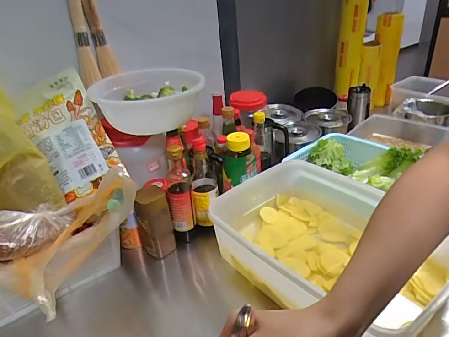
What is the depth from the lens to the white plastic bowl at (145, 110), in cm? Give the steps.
Edge pixels: (86, 92), (205, 84)
Actual size across the line of sight ≈ 28.7 cm
Size in pixels = √((205 - 86)² + (92 - 84)²) = 119 px
Focal length ≈ 350 px
Distance from the camera = focal length × actual size / size in pixels = 350 × 28.7 / 119 = 84.4 cm
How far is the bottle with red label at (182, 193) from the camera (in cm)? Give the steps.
Edge pixels: (175, 144), (183, 232)
Actual size across the line of sight ≈ 21.0 cm
Size in pixels = √((183 - 175)² + (232 - 144)²) = 88 px
Distance from the camera = focal length × actual size / size in pixels = 350 × 21.0 / 88 = 83.5 cm
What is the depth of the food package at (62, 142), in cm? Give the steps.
Edge pixels: (40, 81), (92, 191)
Actual size across the line of sight ≈ 27.8 cm
Size in pixels = √((92 - 40)² + (191 - 81)²) = 122 px
Distance from the camera = focal length × actual size / size in pixels = 350 × 27.8 / 122 = 79.8 cm
